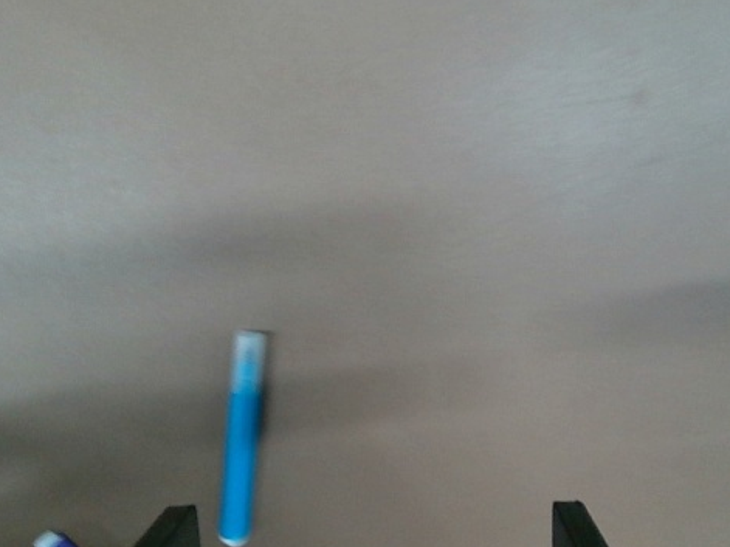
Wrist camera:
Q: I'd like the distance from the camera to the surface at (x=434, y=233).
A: That's 33.1 centimetres.
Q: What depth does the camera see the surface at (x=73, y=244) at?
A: The depth is 35.3 centimetres.
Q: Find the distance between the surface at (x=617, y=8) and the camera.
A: I'd say 30.3 centimetres.
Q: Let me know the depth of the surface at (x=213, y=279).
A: Roughly 34.9 centimetres.
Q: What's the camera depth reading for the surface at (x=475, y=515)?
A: That's 35.6 centimetres.
